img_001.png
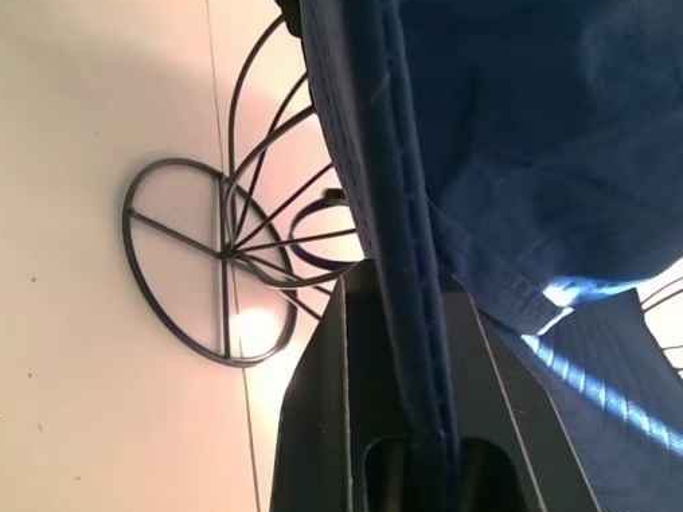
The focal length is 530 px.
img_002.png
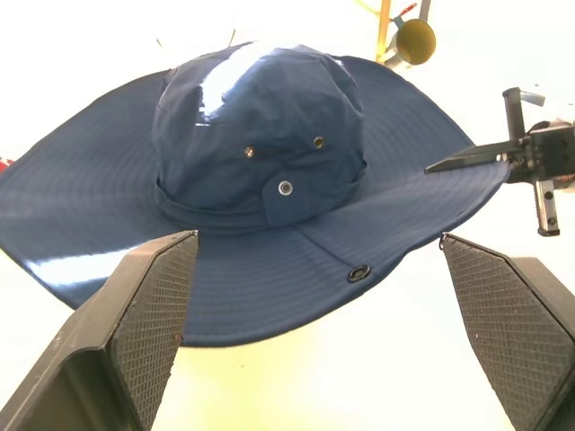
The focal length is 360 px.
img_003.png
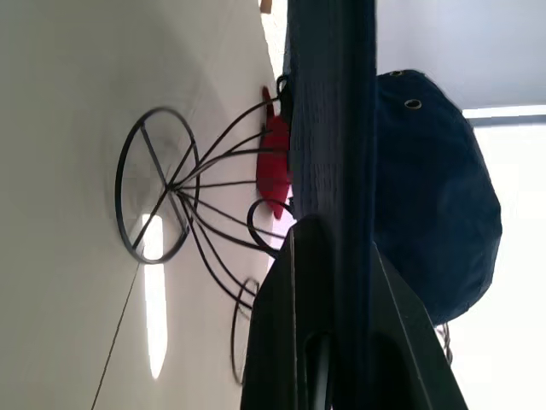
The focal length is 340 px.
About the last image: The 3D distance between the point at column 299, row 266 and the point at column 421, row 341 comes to twenty-six millimetres.
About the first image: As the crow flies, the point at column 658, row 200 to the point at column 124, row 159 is two hundred seventy-six millimetres.
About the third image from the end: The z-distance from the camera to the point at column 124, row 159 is three hundred twelve millimetres.
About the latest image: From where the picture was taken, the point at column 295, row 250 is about seventy-five millimetres away.
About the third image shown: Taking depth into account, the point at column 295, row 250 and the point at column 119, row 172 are two hundred five millimetres apart.
